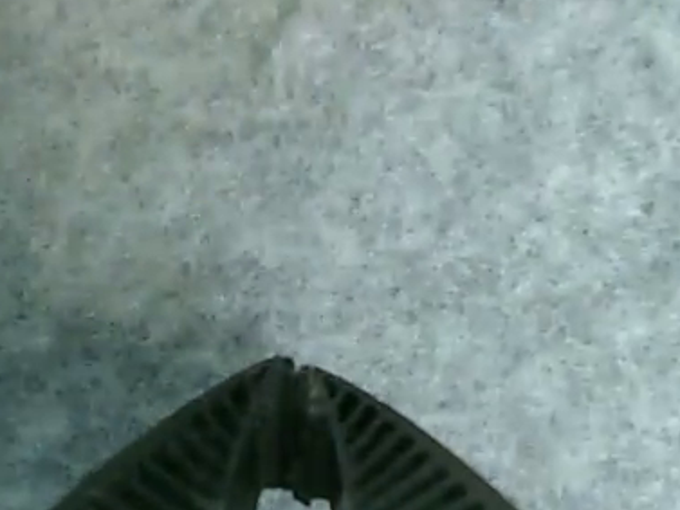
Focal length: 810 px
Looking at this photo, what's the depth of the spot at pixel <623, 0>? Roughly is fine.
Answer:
The spot at pixel <623, 0> sits 14 cm from the camera.
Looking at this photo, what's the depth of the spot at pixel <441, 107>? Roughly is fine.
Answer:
The spot at pixel <441, 107> sits 14 cm from the camera.
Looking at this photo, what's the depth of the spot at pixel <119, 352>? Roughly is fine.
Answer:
The spot at pixel <119, 352> sits 14 cm from the camera.
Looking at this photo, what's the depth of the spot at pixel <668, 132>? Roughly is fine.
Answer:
The spot at pixel <668, 132> sits 14 cm from the camera.
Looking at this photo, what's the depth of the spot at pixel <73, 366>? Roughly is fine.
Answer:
The spot at pixel <73, 366> sits 14 cm from the camera.
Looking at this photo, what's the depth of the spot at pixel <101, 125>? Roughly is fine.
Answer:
The spot at pixel <101, 125> sits 14 cm from the camera.
